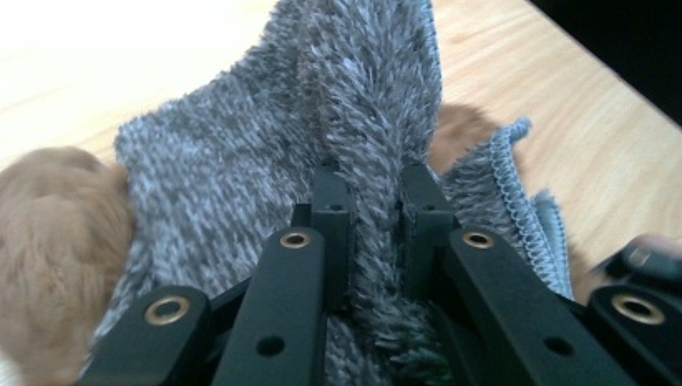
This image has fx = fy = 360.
I want the one farther from the camera, the spot at pixel (x=374, y=338) or the spot at pixel (x=541, y=151).
Options: the spot at pixel (x=374, y=338) | the spot at pixel (x=541, y=151)
Answer:
the spot at pixel (x=541, y=151)
is the spot at pixel (x=194, y=42) nearer to camera compared to the spot at pixel (x=321, y=209)
Options: No | Yes
Answer:
No
How much distance separates the camera from the spot at pixel (x=482, y=260)?
Options: 31.4 cm | 66.4 cm | 14.9 cm | 7.0 cm
Answer:
7.0 cm
For this image, determine the depth of the grey fuzzy cloth located at (x=357, y=100).
Options: 5.9 cm | 10.2 cm
Answer:
10.2 cm
Is the spot at pixel (x=545, y=174) more remote from the camera than the spot at pixel (x=437, y=345)?
Options: Yes | No
Answer:
Yes
